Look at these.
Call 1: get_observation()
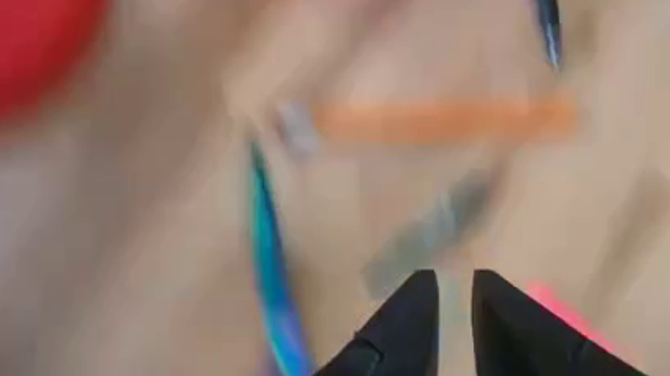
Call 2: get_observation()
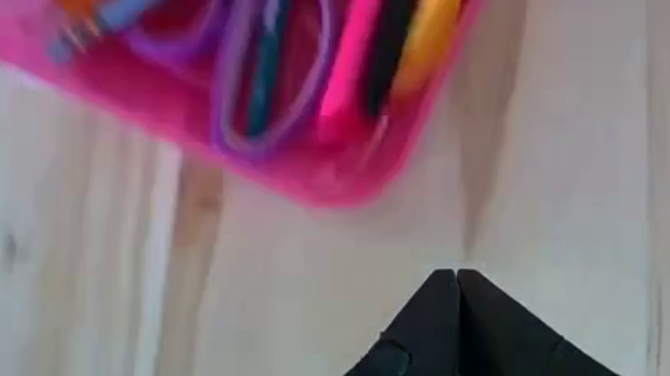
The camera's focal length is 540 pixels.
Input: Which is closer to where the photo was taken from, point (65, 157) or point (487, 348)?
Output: Point (487, 348) is nearer the lens.
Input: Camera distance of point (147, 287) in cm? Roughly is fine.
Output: About 20 cm from the camera.
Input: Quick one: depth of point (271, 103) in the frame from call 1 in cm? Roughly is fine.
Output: It's 27 cm away.
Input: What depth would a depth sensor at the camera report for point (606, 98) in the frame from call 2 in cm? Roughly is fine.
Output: 21 cm.
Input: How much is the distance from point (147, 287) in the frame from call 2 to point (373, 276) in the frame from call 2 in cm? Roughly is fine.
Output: approx 8 cm
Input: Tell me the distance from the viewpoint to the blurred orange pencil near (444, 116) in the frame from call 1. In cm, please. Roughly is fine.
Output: Roughly 29 cm from the viewpoint.
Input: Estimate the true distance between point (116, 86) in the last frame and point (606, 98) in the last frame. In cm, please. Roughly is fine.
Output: It's about 19 cm.
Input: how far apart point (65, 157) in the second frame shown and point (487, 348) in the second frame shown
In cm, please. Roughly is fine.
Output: 18 cm
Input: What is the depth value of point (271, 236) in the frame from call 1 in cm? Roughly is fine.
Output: Estimated at 27 cm.
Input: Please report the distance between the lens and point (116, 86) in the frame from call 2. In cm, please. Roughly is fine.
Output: Roughly 20 cm from the viewpoint.
